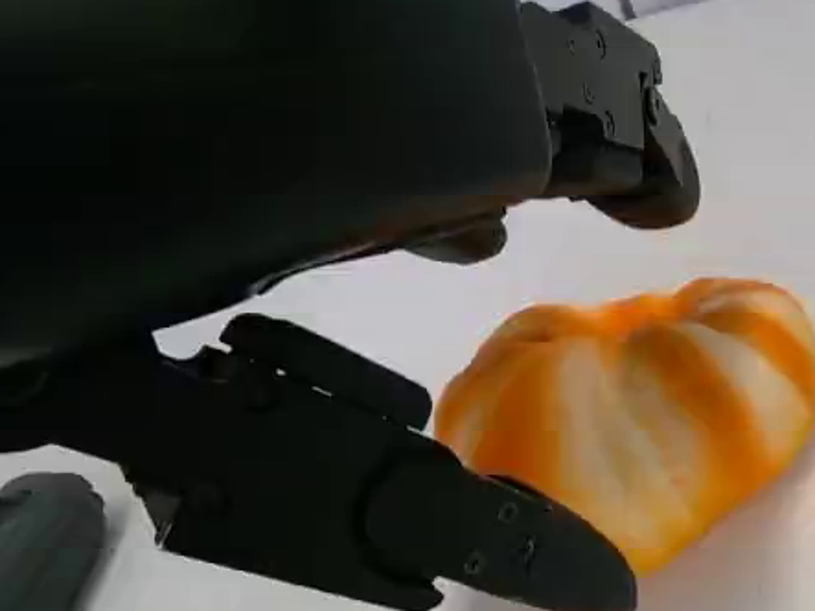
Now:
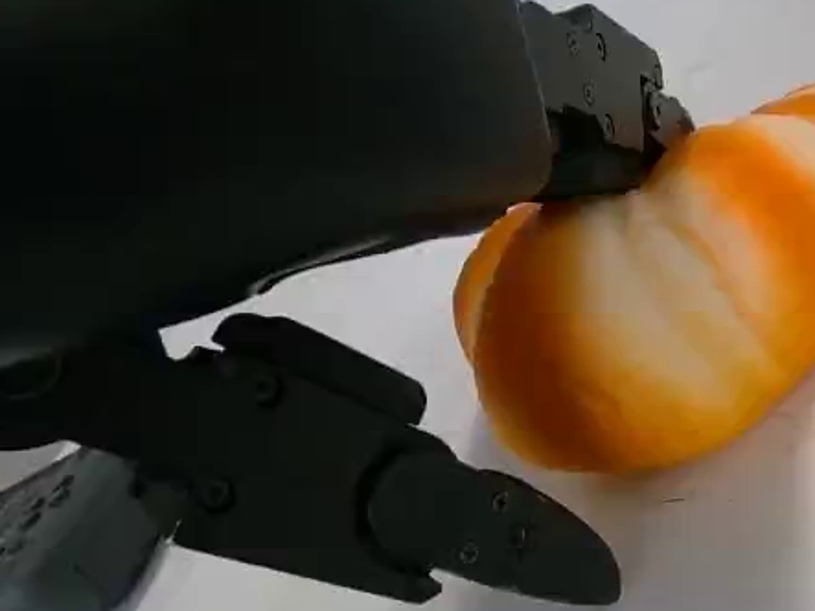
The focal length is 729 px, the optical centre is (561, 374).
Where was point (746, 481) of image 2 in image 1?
[662, 596]
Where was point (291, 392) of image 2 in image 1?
on the gripper
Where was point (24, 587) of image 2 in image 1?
out of view
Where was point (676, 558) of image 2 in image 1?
out of view
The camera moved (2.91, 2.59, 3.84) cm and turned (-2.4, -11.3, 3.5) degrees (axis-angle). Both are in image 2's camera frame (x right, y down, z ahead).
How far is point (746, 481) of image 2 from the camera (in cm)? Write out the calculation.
Match in image 1: (662, 596)
Lens distortion: small
Corrected for the turn = (662, 596) rotated by (2.4, 11.3, -3.5) degrees = (826, 562)
Disparity in y = 562 − 481 = 81 px
Pixels from centre = 562 − 374 = 188 px
Depth = (focal length × move down − pixels from centre × move ahead) ÷ disparity = (729 × 2.59 − 188 × 3.84) ÷ 81 = (1888.11 − 721.92) ÷ 81 = 1166.19 ÷ 81 = 14.4 cm
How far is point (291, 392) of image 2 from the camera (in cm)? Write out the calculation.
Match in image 1: it moves with the camera, so can't triangulate
Estimated depth ≈ 9.3 cm
